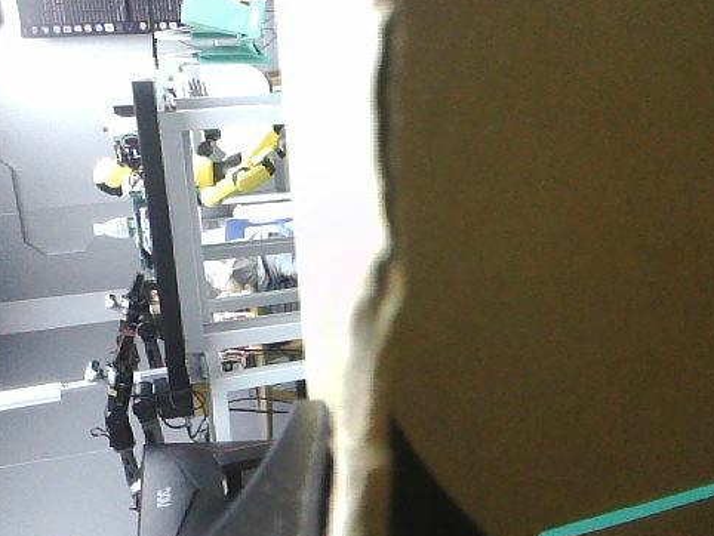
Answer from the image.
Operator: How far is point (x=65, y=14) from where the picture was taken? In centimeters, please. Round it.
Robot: 489
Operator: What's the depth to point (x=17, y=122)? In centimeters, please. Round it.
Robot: 496
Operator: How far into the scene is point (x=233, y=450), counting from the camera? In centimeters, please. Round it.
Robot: 155
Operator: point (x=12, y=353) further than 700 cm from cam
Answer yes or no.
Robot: No
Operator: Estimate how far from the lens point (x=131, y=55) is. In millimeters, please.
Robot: 5052
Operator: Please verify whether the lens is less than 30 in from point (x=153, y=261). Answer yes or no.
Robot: No
